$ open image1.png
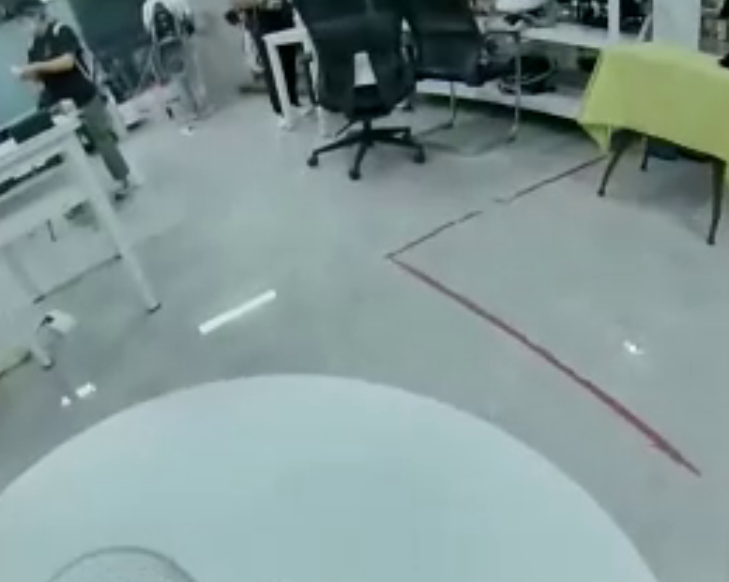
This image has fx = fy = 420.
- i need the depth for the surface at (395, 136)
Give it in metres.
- 2.69 metres.
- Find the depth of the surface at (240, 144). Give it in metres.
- 3.26 metres.
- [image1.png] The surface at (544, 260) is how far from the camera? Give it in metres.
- 1.65 metres.
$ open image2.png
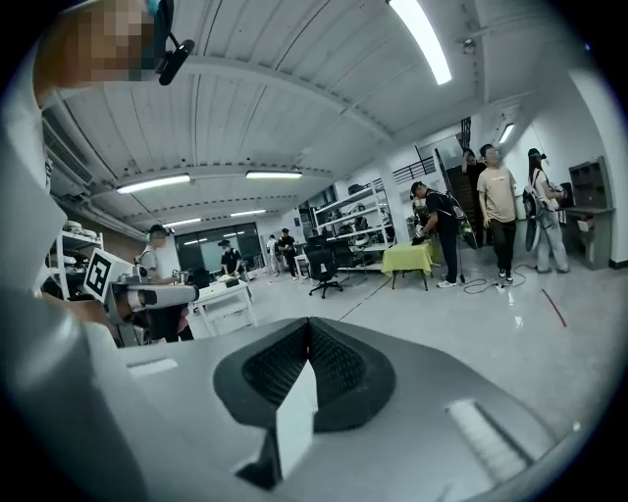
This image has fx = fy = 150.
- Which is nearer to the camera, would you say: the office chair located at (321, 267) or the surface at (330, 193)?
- The office chair located at (321, 267).
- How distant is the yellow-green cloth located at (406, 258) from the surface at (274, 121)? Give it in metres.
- 2.76 metres.
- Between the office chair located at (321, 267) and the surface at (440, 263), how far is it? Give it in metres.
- 2.39 metres.
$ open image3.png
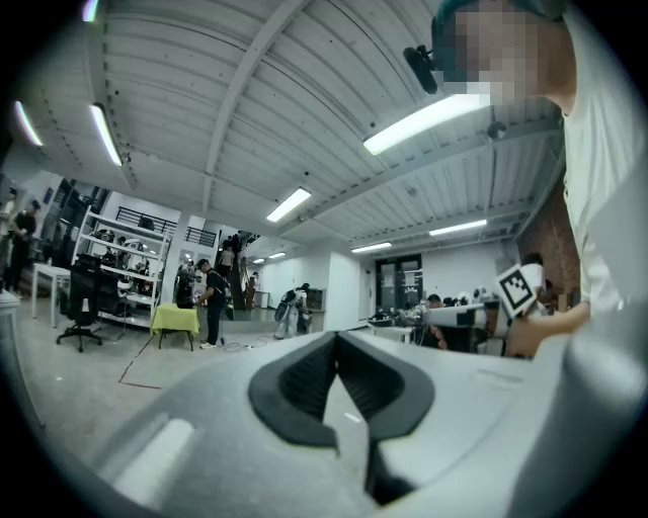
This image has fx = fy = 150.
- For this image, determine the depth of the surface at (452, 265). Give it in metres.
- 4.25 metres.
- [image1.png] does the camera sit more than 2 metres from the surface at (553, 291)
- No.
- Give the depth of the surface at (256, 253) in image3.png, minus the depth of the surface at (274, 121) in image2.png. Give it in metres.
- 3.47 metres.
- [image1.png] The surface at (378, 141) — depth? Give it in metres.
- 2.79 metres.
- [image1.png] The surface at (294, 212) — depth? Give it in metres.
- 2.14 metres.
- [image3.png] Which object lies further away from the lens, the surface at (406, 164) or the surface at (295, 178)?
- The surface at (295, 178).
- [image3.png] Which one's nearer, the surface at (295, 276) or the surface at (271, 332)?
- The surface at (271, 332).
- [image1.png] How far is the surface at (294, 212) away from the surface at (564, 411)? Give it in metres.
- 1.52 metres.
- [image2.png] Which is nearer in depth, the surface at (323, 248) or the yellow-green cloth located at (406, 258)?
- The yellow-green cloth located at (406, 258).
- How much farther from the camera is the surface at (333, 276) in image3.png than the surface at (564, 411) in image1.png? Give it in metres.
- 3.33 metres.
